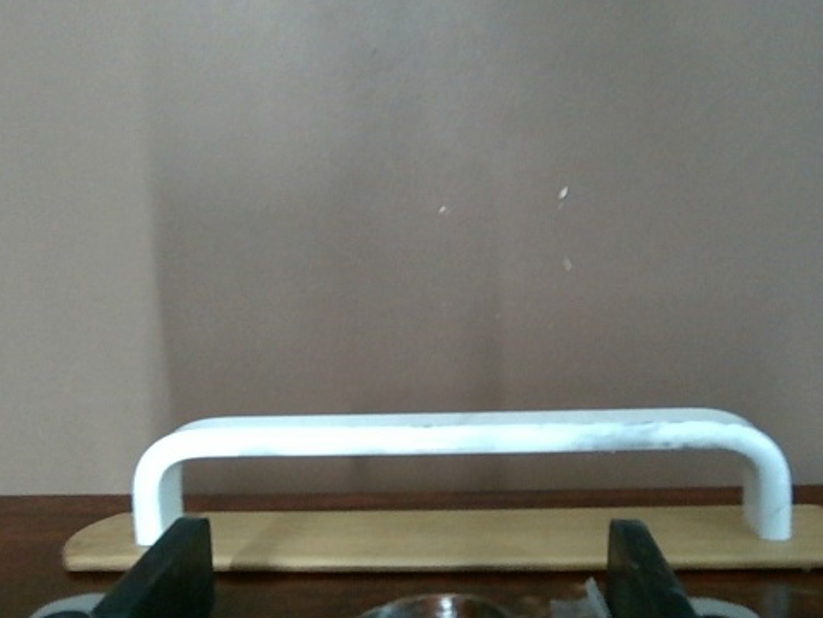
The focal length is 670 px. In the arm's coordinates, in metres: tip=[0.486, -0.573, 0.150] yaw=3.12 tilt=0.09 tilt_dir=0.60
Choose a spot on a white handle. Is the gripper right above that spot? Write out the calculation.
White handle: at (463, 435)
Where the gripper would land: (452, 386)
Gap right in the image ≈ 0.012 m
Gap up in the image ≈ 0.015 m (as if seen from straight overhead; perspective puts the point's pixel below the landing spot)
Image right, in the arm's axes = (cos(yaw), sin(yaw)) = (cos(3.12), sin(3.12)) = (-1.000, 0.022)
Image up, in the arm's axes = (-sin(yaw), cos(yaw)) = (-0.022, -1.000)
Move = gap right × image right + gap up × image up = 0.012 × (-1.000, 0.022) + 0.015 × (-0.022, -1.000) = (-0.012, -0.015) m
Goal = tip + move = (0.486, -0.573) + (-0.012, -0.015) = (0.474, -0.588) m
Length of the move = √((-0.012)² + (-0.015)²) = 0.019 m
Lined up (within 0.02 m)? 0.019 < 0.02, so yes
